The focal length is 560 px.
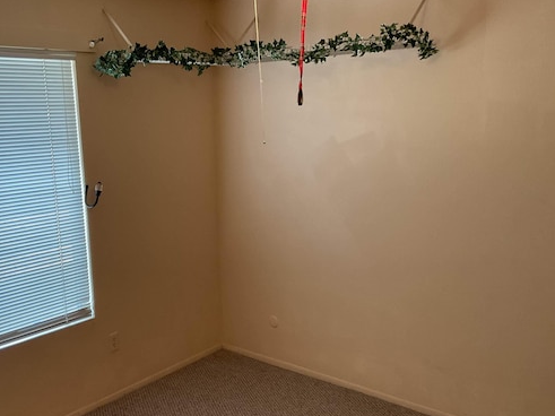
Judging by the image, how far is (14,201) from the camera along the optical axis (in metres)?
2.71

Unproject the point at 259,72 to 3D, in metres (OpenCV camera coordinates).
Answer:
(-0.11, -0.80, 3.38)

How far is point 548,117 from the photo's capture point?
8.56ft

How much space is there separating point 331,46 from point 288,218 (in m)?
1.07

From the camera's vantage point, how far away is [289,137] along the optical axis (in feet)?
11.3

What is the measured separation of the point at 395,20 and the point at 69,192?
191 centimetres

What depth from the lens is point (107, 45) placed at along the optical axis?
10.1 feet

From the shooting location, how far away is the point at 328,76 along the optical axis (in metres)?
3.22

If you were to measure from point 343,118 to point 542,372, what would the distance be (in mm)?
1649

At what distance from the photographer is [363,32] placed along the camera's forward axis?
3.07 meters

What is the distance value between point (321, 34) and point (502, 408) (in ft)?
7.26

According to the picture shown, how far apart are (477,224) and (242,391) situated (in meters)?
1.67

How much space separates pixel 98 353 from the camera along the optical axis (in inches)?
126

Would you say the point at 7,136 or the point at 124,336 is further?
the point at 124,336

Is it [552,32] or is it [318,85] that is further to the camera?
[318,85]

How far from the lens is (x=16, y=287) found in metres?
2.76

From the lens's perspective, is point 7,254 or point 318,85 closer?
point 7,254

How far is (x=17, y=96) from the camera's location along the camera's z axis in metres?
2.69

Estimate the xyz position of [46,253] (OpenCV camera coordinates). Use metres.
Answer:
(-1.20, 0.24, 2.88)

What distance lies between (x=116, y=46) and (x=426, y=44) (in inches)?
64.7

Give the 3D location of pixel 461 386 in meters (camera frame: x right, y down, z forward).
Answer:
(0.98, 0.95, 3.03)
